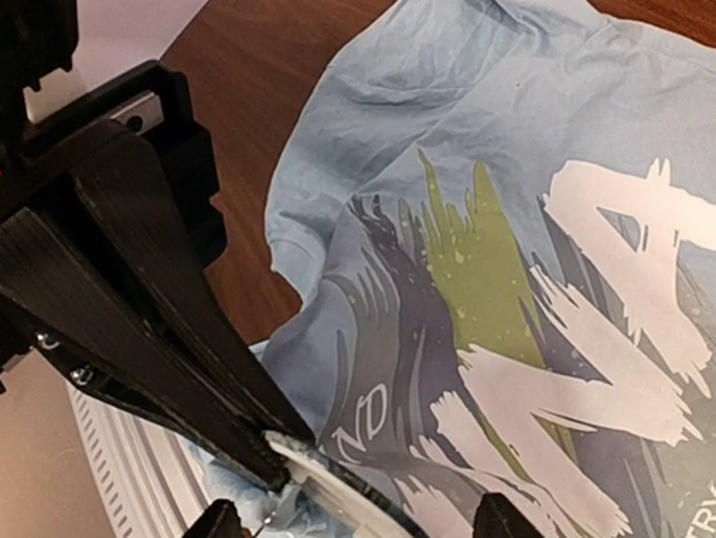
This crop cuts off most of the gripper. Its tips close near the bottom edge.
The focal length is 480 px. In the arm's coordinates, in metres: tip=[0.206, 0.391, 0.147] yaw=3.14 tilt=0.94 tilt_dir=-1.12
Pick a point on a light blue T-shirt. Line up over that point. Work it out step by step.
Light blue T-shirt: at (534, 207)
Spot straight below the gripper: (361, 522)
Error right in the image ~ 0.028 m
Error up in the image ~ 0.128 m
Image right, in the arm's axes = (cos(yaw), sin(yaw)) = (cos(3.14), sin(3.14)) = (-1.000, 0.002)
Image up, in the arm's axes = (-sin(yaw), cos(yaw)) = (-0.002, -1.000)
Move = error right * image right + error up * image up = 0.028 * (-1.000, 0.002) + 0.128 * (-0.002, -1.000) = (-0.028, -0.128) m
Target = tip + move = (0.206, 0.391) + (-0.028, -0.128) = (0.178, 0.263) m
Distance to move = sqrt((-0.028)**2 + (-0.128)**2) = 0.131 m
Lined up before the move (within 0.02 m)? 0.131 >= 0.02, so no
